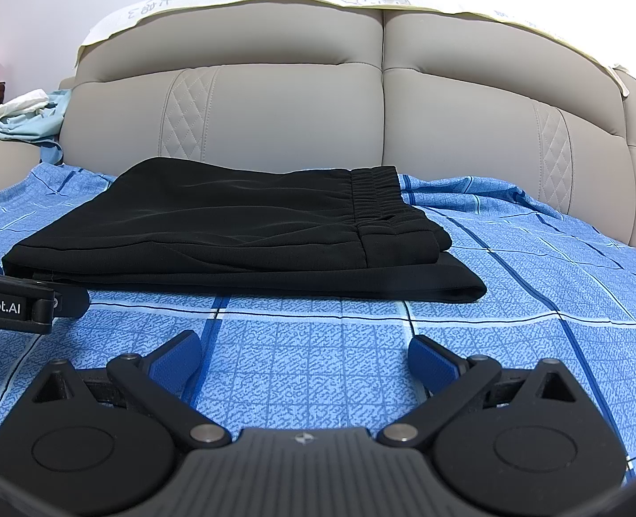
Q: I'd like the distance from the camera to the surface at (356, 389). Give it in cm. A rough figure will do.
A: 13 centimeters.
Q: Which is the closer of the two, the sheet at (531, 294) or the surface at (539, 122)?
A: The sheet at (531, 294).
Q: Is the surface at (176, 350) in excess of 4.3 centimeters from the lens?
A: Yep.
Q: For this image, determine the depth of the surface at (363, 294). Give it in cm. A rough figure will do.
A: 19 centimeters.
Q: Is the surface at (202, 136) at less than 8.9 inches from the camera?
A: Nope.
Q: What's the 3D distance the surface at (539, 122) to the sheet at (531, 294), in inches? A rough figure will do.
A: 19 inches.
